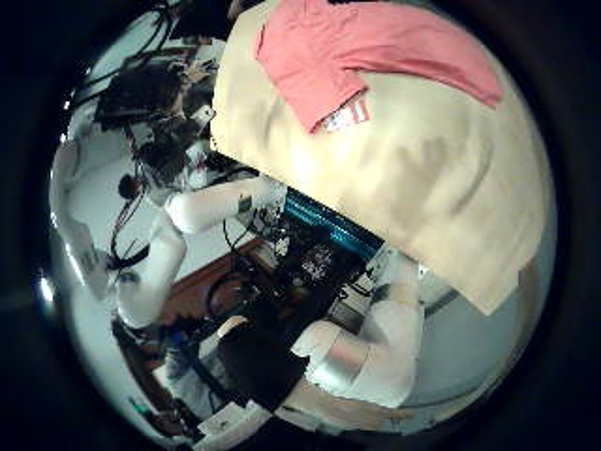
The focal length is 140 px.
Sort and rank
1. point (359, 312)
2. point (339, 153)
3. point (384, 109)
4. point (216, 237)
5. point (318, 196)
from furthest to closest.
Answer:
point (216, 237)
point (359, 312)
point (318, 196)
point (339, 153)
point (384, 109)

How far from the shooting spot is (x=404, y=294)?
0.612 feet

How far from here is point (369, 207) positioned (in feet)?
0.901

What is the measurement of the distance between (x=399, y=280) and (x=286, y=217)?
1.289 feet

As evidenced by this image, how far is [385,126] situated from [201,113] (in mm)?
336

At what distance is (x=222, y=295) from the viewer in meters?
1.233

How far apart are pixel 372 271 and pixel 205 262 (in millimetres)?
1647

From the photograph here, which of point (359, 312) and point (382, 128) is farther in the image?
point (359, 312)

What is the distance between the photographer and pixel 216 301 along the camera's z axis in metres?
1.194

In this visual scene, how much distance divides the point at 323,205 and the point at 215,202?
0.941 feet

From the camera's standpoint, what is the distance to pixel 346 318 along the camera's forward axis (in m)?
1.313

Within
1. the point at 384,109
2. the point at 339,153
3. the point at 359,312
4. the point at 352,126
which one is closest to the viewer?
the point at 384,109

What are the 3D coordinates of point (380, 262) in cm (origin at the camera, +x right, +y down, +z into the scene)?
(21.7, 10.4, 32.5)

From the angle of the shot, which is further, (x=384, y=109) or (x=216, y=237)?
(x=216, y=237)

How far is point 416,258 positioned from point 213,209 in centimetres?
46.4

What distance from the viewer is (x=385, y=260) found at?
0.308 m

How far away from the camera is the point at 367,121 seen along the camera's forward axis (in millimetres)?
210

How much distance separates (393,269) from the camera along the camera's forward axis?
9.95 inches

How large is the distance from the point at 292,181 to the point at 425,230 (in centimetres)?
33.0

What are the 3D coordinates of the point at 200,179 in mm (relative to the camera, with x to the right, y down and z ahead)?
(-942, -414, 1191)

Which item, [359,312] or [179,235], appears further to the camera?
[359,312]

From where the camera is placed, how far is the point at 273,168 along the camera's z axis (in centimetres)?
39.4

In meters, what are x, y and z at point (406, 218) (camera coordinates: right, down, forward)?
(0.215, -0.005, 0.233)
